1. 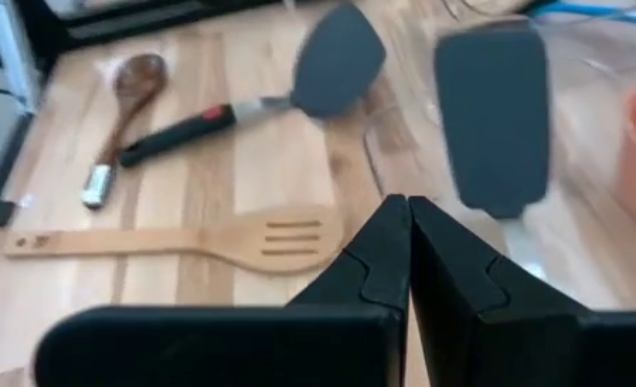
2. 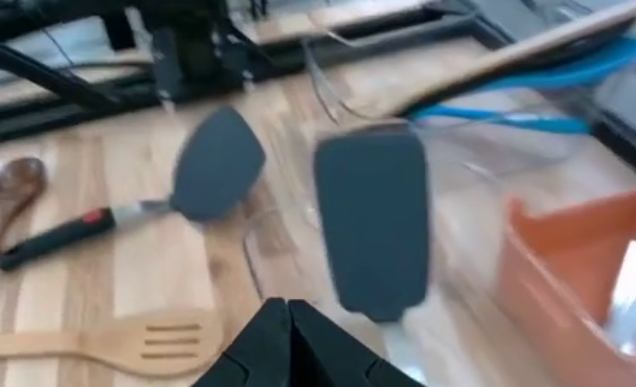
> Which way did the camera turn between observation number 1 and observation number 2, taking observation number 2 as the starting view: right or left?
left
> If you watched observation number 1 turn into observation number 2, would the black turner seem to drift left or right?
left
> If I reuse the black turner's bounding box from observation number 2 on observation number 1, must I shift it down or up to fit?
up
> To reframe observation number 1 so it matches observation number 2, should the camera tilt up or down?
up
